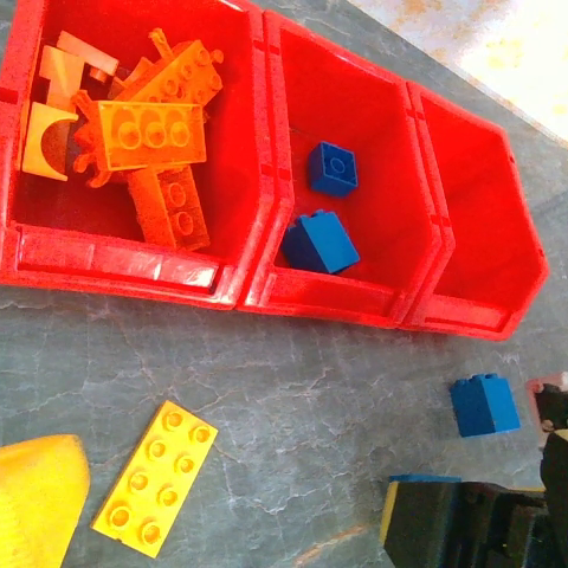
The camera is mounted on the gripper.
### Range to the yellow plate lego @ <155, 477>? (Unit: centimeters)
22.0 centimeters

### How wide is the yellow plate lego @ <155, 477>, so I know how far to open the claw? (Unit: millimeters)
32 millimeters

